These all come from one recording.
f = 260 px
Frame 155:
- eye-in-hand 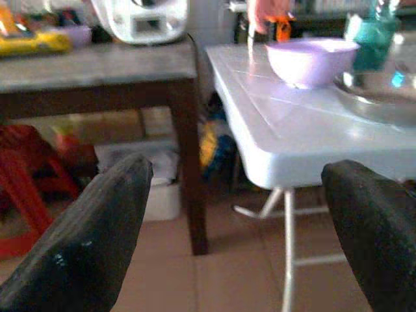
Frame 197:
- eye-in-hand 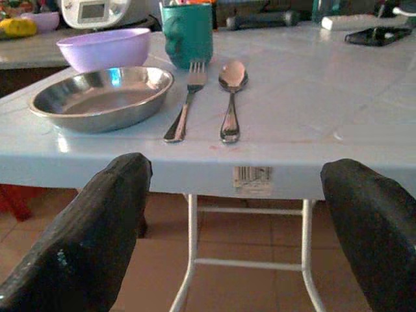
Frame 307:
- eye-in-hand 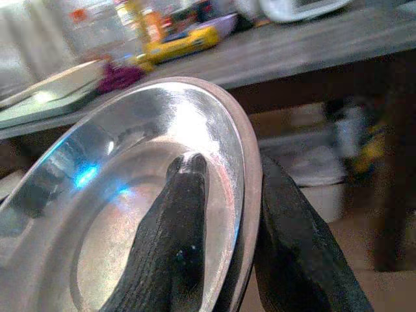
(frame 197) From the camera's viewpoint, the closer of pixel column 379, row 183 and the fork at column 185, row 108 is pixel column 379, row 183.
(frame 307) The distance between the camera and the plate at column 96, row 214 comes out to 176mm.
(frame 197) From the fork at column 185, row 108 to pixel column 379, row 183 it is 229mm.
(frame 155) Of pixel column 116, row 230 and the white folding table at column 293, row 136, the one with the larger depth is the white folding table at column 293, row 136.
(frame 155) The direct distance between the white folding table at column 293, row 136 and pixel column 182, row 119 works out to 420mm.
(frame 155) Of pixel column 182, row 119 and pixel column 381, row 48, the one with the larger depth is pixel column 182, row 119.
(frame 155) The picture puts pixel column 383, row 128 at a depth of 289mm.
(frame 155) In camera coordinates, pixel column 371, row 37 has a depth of 435mm.
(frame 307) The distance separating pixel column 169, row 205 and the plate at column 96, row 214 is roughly 129mm.
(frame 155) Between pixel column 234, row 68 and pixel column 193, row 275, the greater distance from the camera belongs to pixel column 193, row 275.
